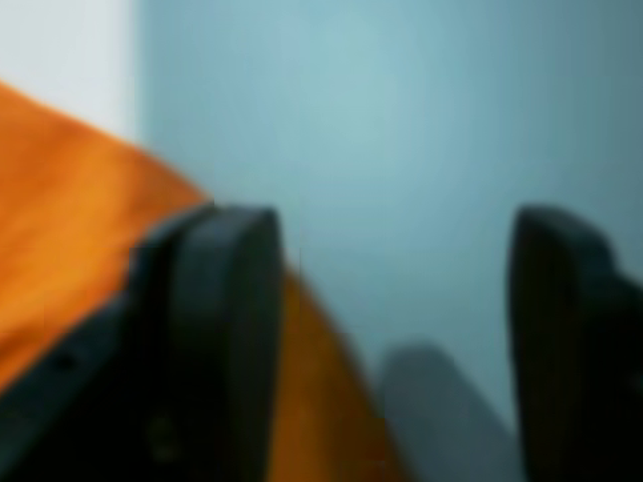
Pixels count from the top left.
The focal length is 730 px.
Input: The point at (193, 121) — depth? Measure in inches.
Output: The depth is 7.2 inches.
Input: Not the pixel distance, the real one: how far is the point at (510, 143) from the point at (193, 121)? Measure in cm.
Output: Best guess: 7.6 centimetres.
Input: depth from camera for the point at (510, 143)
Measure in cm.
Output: It's 15.4 centimetres away.
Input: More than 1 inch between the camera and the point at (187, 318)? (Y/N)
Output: Y
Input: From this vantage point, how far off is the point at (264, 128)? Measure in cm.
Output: About 17.5 centimetres.
